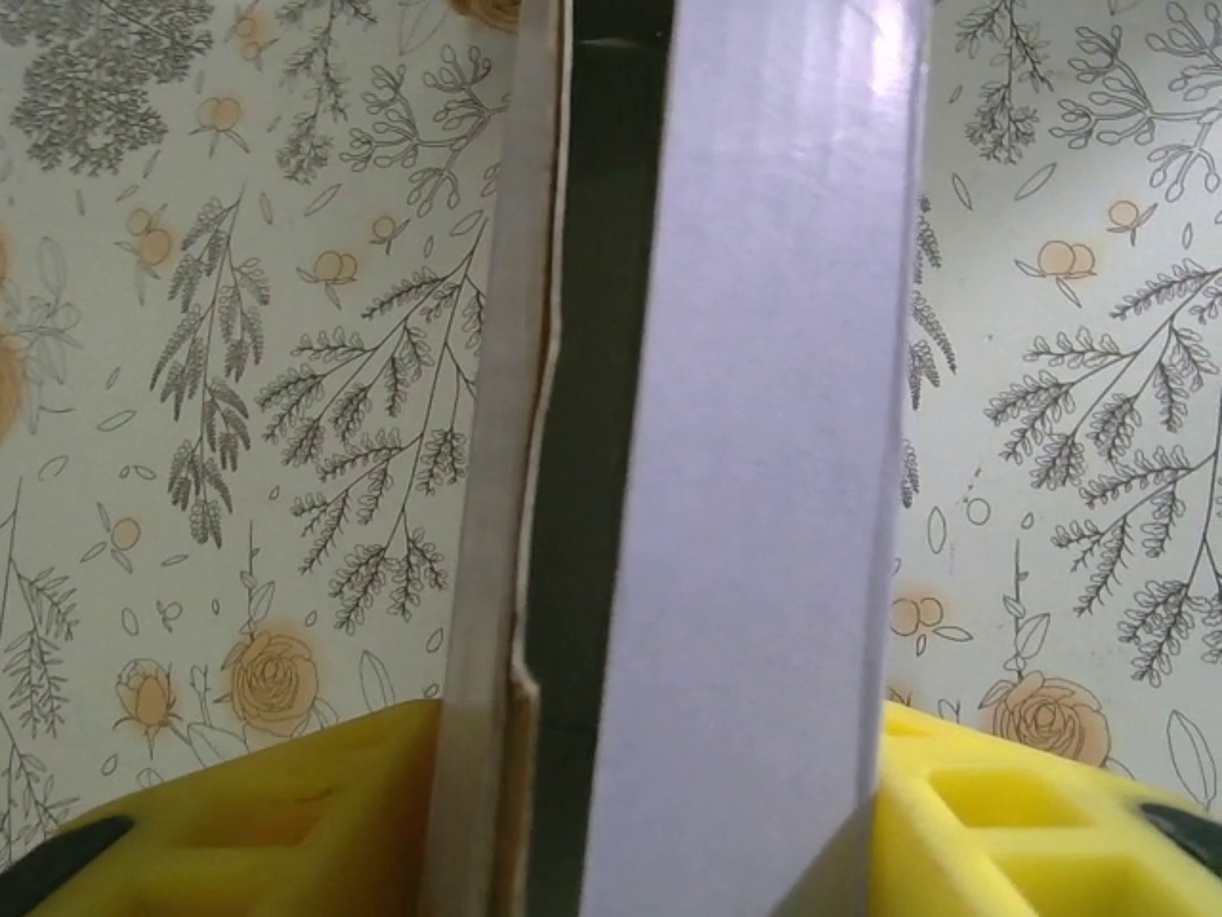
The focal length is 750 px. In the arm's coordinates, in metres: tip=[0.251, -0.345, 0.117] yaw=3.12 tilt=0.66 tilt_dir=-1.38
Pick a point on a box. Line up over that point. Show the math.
Box: pixel (764, 478)
Spot straight below the gripper: (631, 732)
Gap right in the image ~ 0.017 m
Gap up in the image ~ 0.027 m
Image right, in the arm's axes = (cos(yaw), sin(yaw)) = (cos(3.12), sin(3.12)) = (-1.000, 0.022)
Image up, in the arm's axes = (-sin(yaw), cos(yaw)) = (-0.022, -1.000)
Move = gap right * image right + gap up * image up = 0.017 * (-1.000, 0.022) + 0.027 * (-0.022, -1.000) = (-0.018, -0.027) m
Target = tip + move = (0.251, -0.345) + (-0.018, -0.027) = (0.233, -0.372) m
Length of the move = sqrt((-0.018)**2 + (-0.027)**2) = 0.032 m
Lined up before the move (within 0.02 m)? 0.032 >= 0.02, so no
